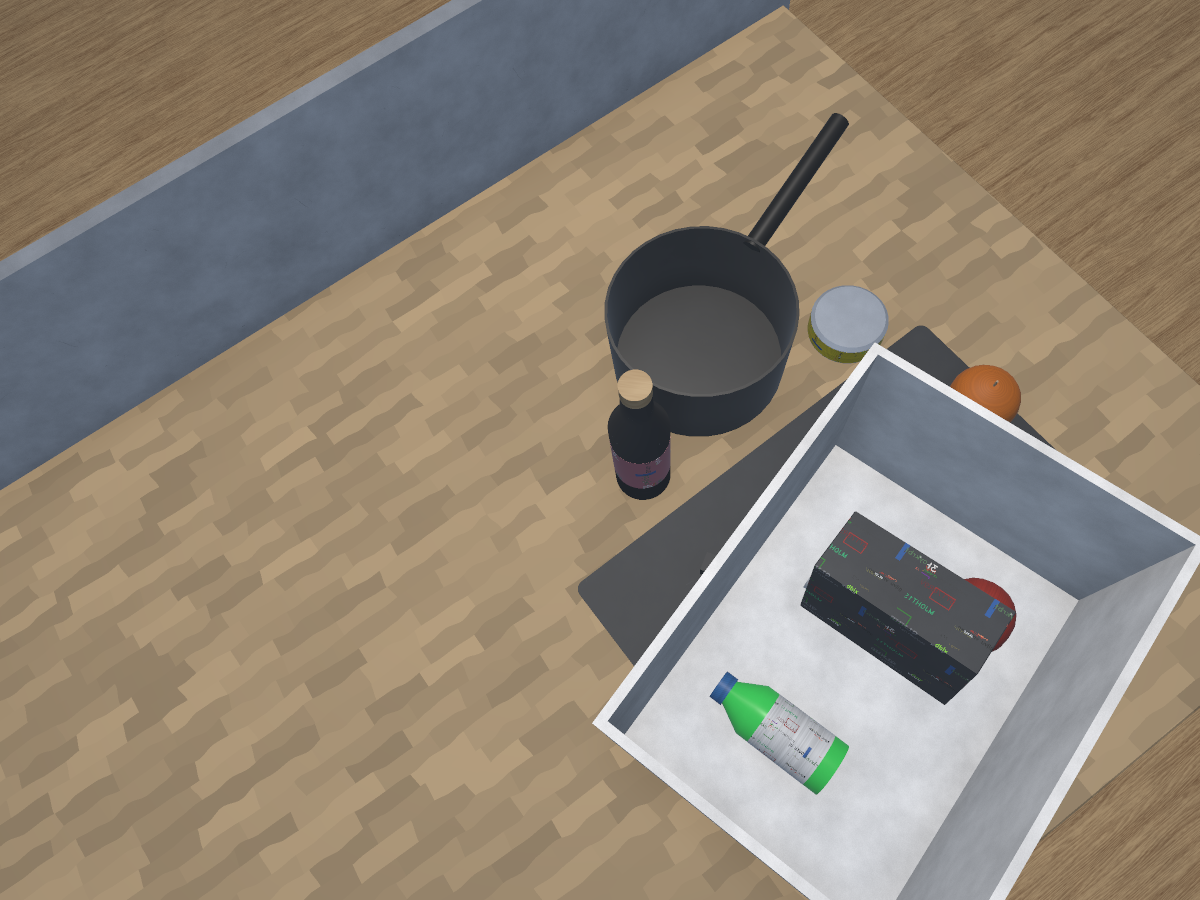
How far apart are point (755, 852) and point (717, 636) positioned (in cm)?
28.8

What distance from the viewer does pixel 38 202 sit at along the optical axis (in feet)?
6.932

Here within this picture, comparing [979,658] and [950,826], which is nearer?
[979,658]

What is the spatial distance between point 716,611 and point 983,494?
283 mm

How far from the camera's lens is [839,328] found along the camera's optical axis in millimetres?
995

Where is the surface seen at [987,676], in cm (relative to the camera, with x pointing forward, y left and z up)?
(88.3, -38.0, -22.2)

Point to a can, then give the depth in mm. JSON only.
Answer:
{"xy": [847, 323], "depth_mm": 997}

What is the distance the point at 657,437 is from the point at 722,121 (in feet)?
1.715

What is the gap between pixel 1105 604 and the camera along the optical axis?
0.813 m

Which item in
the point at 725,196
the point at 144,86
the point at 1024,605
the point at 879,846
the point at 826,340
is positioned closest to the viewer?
the point at 879,846

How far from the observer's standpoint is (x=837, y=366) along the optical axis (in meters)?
1.017

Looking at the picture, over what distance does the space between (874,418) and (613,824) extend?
0.466 m

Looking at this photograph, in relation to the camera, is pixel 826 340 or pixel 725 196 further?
pixel 725 196

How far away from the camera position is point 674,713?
35.15 inches

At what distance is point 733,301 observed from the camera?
1052 mm

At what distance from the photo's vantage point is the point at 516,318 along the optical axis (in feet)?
3.513

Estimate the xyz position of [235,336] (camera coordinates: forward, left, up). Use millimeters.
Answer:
(1076, 436, 136)

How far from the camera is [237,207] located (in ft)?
3.041
